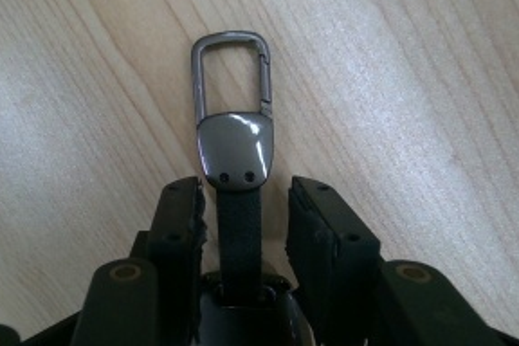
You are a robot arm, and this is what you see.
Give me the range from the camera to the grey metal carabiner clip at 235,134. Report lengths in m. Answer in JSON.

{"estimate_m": 0.099}

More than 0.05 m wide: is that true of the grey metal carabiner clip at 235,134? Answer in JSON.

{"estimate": false}

